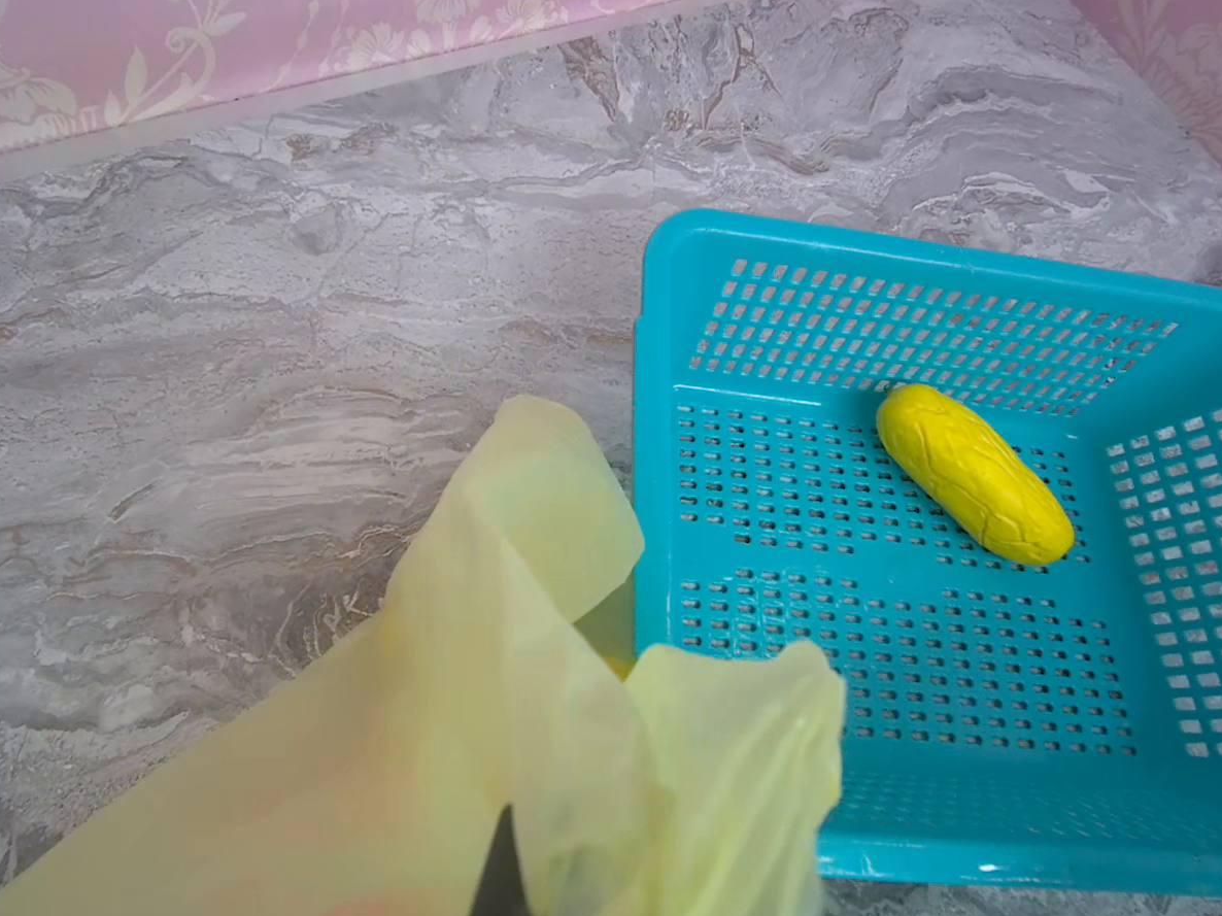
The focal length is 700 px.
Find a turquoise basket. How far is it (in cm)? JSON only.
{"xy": [1170, 715], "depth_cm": 38.0}
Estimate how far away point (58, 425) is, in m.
0.362
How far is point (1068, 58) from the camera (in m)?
0.593
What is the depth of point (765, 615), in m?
0.374
